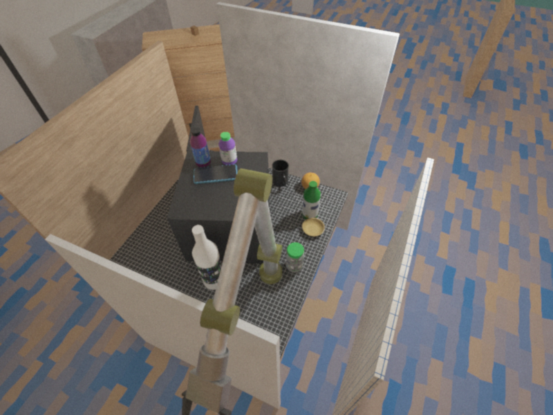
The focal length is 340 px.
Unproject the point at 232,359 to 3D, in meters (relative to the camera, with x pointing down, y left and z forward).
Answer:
(0.496, 0.143, 1.114)

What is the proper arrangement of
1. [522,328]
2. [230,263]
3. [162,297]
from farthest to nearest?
[522,328] > [162,297] > [230,263]

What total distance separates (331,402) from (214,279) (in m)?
0.873

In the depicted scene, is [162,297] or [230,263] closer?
[230,263]

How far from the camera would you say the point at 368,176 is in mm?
2367

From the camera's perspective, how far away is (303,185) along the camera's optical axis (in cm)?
139.6

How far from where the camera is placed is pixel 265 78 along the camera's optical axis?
1524mm

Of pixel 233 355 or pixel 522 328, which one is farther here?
pixel 522 328

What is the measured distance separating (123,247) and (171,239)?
177 mm

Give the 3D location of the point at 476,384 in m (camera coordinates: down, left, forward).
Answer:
(0.804, -0.911, 1.552)

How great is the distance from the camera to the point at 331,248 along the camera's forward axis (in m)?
2.009

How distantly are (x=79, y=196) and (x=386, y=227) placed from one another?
165.4cm

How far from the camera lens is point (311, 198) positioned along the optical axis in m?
1.233

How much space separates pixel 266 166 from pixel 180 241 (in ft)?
1.253

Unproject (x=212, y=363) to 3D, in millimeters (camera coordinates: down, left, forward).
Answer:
(314, 129, 687)

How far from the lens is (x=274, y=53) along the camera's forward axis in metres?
1.416

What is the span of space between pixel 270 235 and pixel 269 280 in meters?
0.283

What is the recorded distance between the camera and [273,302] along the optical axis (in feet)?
3.690

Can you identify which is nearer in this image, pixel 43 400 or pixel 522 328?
pixel 43 400

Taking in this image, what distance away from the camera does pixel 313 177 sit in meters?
1.383

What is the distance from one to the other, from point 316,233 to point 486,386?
1.105 metres

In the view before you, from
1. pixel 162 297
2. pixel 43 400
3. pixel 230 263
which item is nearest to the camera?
pixel 230 263

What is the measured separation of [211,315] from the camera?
0.689 meters
